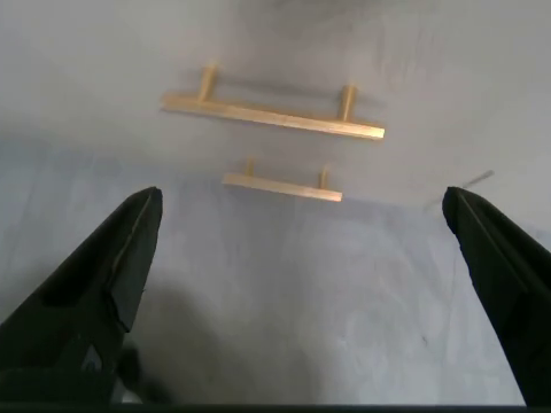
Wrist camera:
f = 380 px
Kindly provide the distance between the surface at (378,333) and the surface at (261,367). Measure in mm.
approximately 208 millimeters
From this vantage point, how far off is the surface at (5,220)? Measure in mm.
approximately 706 millimeters
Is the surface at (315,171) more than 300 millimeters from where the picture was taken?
yes
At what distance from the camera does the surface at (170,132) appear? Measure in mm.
approximately 397 millimeters
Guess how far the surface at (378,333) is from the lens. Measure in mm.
approximately 634 millimeters
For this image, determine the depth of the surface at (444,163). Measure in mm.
approximately 344 millimeters
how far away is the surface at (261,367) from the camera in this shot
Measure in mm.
approximately 640 millimeters
